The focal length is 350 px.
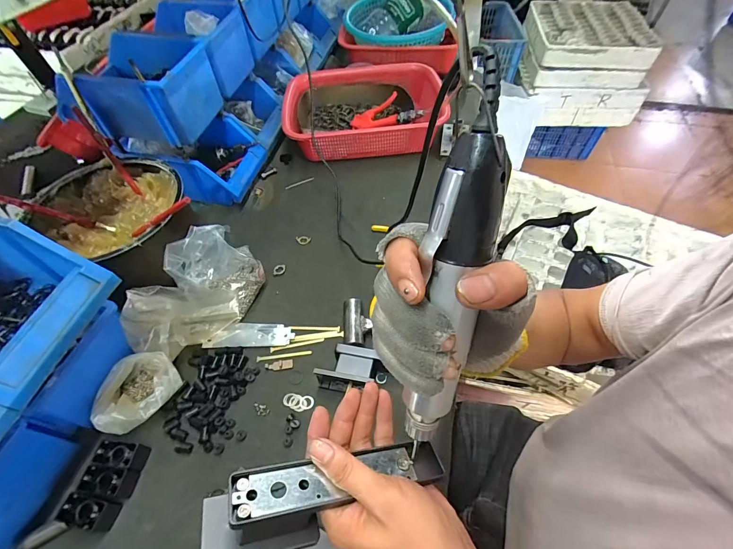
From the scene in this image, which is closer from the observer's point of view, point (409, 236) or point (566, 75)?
point (409, 236)

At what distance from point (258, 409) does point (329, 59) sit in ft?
3.362

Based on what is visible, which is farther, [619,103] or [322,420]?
[619,103]

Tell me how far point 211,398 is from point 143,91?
18.62 inches

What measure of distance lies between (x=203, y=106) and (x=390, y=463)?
25.55 inches

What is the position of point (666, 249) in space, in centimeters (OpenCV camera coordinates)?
(69.4, -5.7, 80.9)

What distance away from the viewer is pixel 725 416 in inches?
9.07

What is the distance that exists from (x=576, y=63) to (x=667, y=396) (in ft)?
5.935

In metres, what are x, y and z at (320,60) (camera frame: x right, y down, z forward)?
(-0.135, -0.620, 1.012)

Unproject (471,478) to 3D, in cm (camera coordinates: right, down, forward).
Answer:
(15.7, 30.5, 52.1)

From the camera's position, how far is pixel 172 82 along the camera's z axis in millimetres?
549

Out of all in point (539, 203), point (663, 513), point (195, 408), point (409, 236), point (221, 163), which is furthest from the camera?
point (539, 203)

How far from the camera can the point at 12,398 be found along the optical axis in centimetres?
32.1

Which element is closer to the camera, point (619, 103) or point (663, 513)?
point (663, 513)

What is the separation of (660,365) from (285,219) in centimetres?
60.7

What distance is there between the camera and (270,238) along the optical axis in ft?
2.191

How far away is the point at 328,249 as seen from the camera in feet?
2.136

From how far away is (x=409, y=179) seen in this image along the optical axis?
73.0cm

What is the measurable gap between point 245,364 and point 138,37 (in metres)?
0.611

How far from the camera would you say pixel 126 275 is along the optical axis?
0.532 m

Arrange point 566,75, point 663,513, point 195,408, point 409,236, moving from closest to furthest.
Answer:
point 409,236
point 663,513
point 195,408
point 566,75

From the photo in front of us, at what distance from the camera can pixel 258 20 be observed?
731mm

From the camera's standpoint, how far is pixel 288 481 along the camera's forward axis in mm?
258
